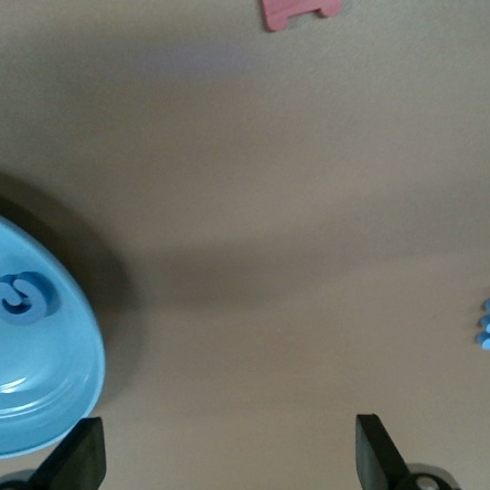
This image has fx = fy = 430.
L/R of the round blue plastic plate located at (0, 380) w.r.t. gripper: left
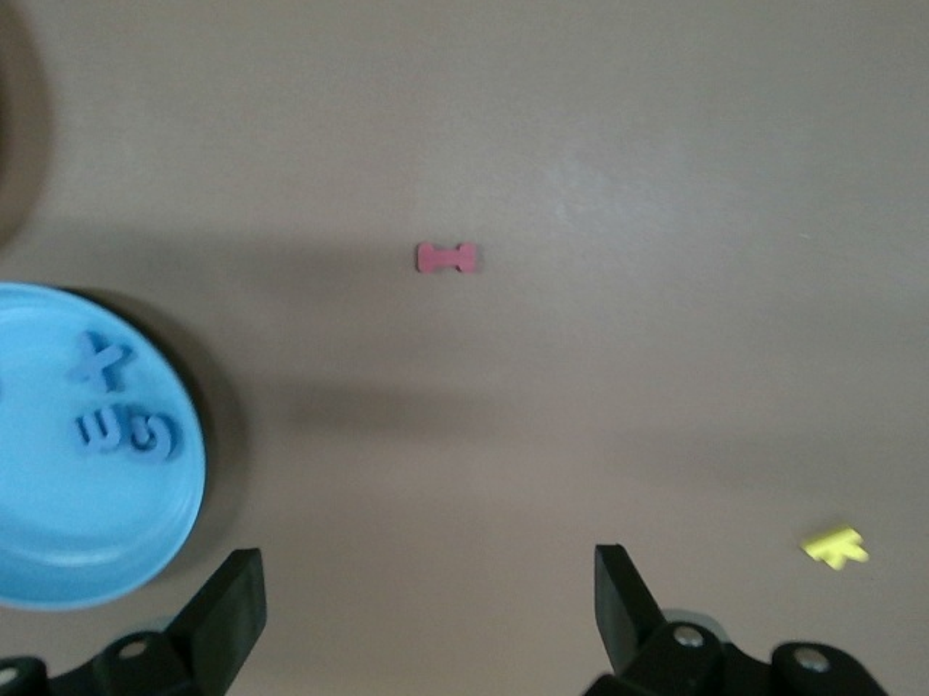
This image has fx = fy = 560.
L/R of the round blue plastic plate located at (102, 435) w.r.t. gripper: left
